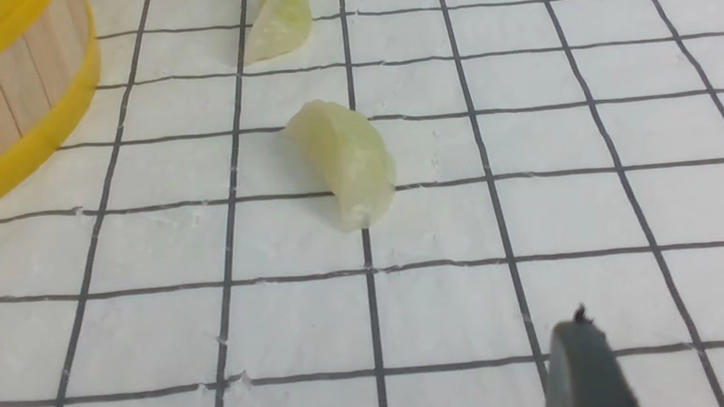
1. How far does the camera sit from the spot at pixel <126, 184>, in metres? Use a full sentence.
The distance between the lens and the spot at pixel <126, 184> is 0.320 m.
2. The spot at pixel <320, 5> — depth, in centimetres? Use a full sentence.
From the lens, the spot at pixel <320, 5> is about 40.4 cm away.
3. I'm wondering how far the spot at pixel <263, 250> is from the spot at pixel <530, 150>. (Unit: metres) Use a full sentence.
The distance separating the spot at pixel <530, 150> and the spot at pixel <263, 250> is roughly 0.109 m.
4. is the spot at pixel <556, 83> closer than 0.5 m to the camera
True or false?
True
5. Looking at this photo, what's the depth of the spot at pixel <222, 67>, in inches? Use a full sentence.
Along the camera's viewing axis, the spot at pixel <222, 67> is 14.6 in out.
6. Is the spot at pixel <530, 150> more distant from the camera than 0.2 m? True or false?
True
